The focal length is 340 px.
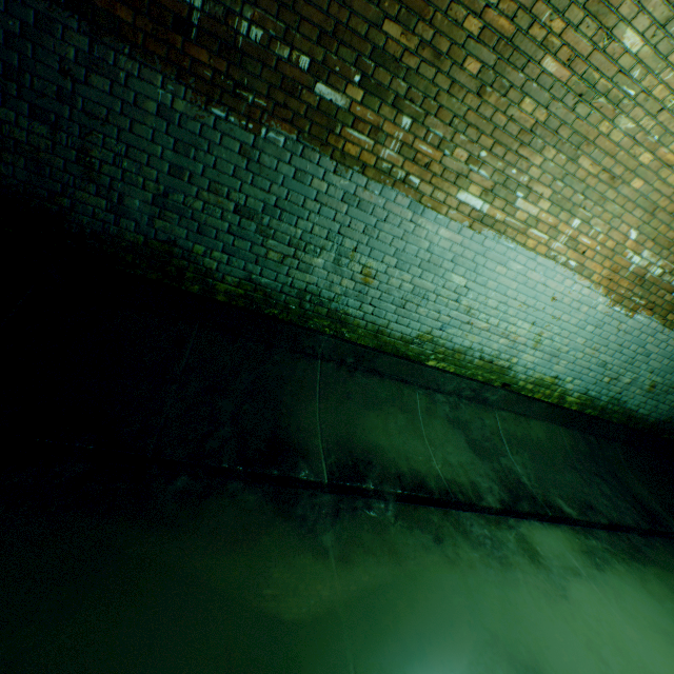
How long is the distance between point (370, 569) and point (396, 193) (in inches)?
120

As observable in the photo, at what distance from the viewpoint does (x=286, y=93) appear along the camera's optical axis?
2635 millimetres

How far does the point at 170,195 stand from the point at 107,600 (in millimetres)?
2735

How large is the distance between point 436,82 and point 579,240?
2.34m

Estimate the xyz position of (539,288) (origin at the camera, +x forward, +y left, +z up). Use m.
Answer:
(3.94, -2.37, 0.57)

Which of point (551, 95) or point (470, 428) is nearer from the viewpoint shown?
point (551, 95)

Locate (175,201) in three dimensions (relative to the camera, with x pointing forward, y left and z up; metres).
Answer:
(2.85, 1.37, 1.14)

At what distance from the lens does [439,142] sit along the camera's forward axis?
2.99 meters

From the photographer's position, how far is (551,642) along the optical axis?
2291mm

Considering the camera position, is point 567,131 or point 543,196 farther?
point 543,196

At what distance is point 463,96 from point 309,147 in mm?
1361

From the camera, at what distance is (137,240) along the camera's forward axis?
9.60 feet

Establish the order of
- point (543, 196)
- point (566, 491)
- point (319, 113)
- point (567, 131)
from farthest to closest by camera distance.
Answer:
1. point (566, 491)
2. point (543, 196)
3. point (567, 131)
4. point (319, 113)

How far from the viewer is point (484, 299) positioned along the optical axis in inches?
152

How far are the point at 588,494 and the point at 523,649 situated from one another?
2672 mm

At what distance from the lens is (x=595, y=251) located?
12.6ft

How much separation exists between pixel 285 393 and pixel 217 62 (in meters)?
2.67

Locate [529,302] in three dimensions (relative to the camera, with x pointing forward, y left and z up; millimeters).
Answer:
(4008, -2286, 407)

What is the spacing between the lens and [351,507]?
263cm

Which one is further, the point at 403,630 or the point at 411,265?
the point at 411,265

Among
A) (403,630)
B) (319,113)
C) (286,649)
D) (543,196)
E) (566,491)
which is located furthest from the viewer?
(566,491)

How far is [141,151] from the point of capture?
2646 millimetres

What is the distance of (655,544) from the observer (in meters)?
3.98
